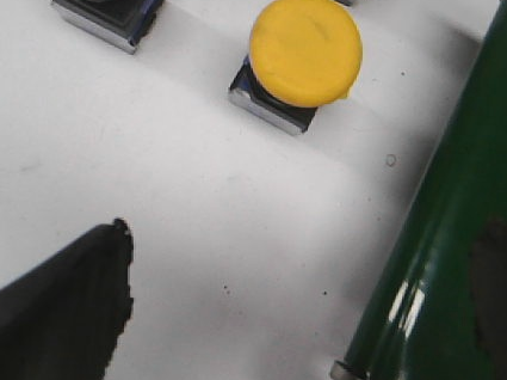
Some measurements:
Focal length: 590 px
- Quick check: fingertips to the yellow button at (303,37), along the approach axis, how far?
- roughly 3.8 inches
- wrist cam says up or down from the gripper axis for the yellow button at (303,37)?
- up
